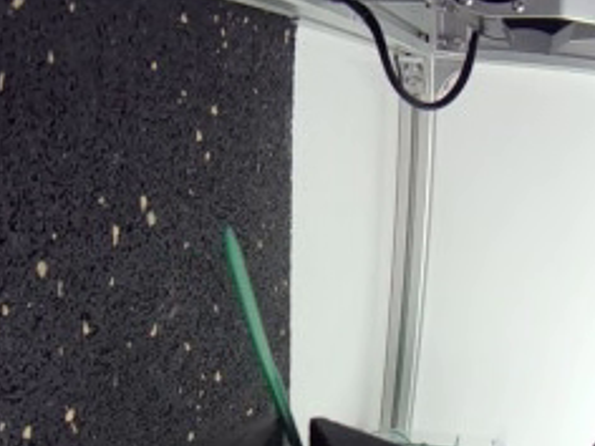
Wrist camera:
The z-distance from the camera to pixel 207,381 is 28.4cm.
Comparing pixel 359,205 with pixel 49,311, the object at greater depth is pixel 359,205.
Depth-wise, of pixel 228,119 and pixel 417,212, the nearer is pixel 228,119.
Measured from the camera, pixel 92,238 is 19.8cm away.
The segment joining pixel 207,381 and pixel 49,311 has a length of 12.3cm.
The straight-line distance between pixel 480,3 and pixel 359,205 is 30.2cm.
